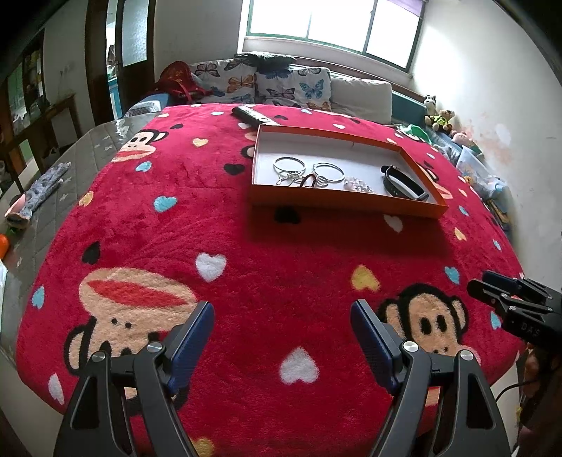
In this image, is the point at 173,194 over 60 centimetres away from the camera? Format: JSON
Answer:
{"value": false}
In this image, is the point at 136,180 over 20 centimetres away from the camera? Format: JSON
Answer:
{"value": true}
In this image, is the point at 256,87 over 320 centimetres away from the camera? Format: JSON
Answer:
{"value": false}
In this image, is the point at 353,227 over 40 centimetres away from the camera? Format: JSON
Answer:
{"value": false}
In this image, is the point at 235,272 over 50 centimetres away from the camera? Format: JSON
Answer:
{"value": false}
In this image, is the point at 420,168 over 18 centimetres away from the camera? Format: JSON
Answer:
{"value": true}
